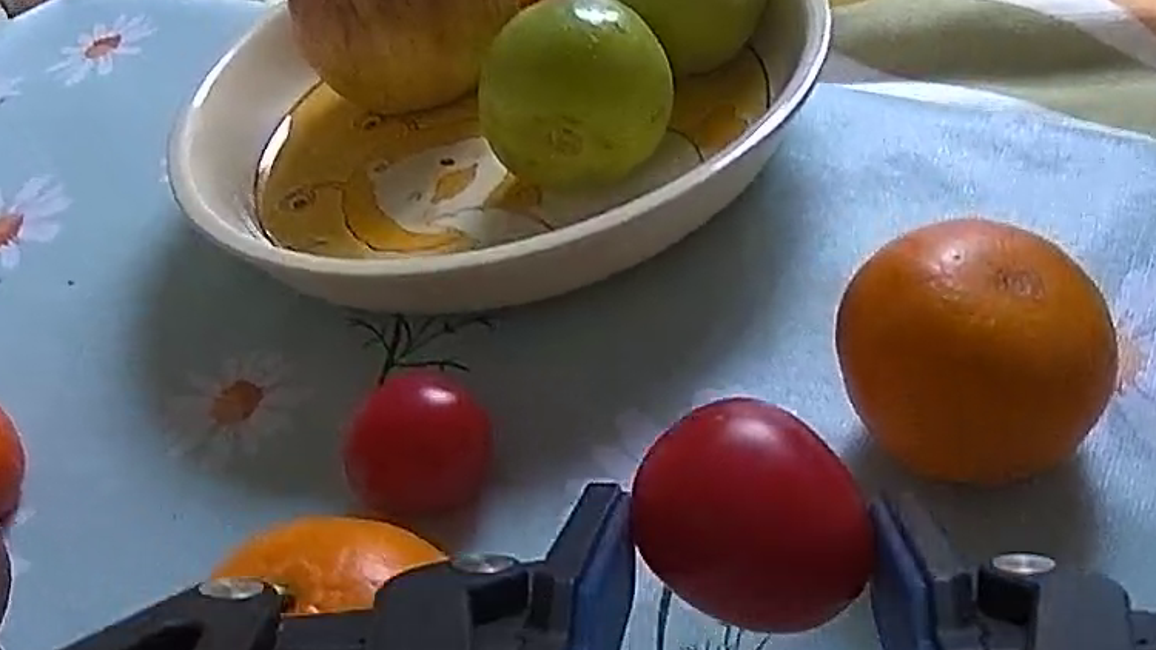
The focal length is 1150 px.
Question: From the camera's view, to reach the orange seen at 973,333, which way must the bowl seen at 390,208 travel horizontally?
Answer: Right.

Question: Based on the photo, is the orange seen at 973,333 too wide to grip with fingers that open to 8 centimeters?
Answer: No.

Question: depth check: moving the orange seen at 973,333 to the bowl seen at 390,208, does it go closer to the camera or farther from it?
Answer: Farther.

